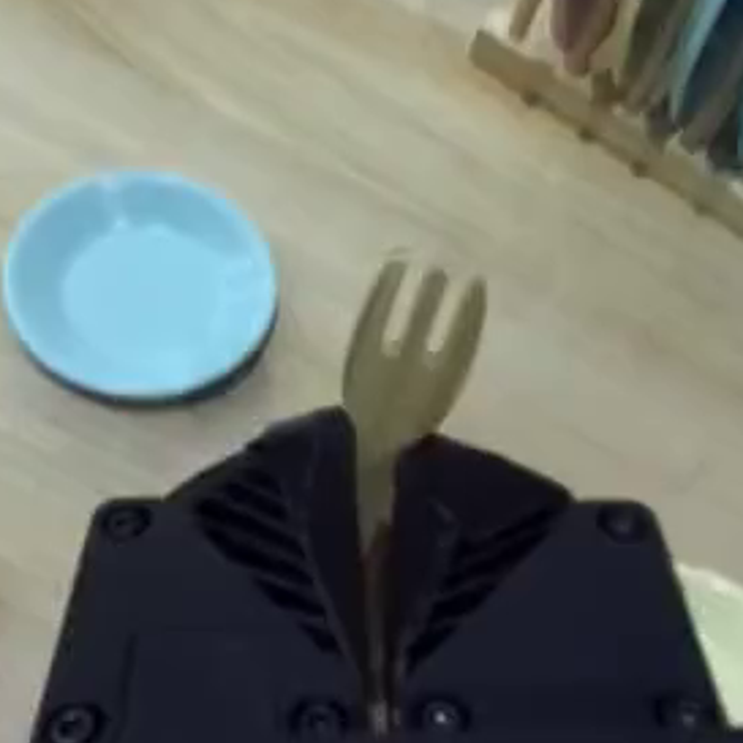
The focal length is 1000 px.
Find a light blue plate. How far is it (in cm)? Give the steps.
Position in the image: (142, 276)
Edges: (4, 287), (276, 287)
Size in pixels = 276 - 4 = 272 px
Real size ≈ 7.8 cm
Distance = focal length × real size / size in pixels = 1000 × 7.8 / 272 = 28.7 cm
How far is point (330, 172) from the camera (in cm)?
34.1
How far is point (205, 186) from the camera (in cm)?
32.8
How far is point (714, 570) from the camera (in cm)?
29.8
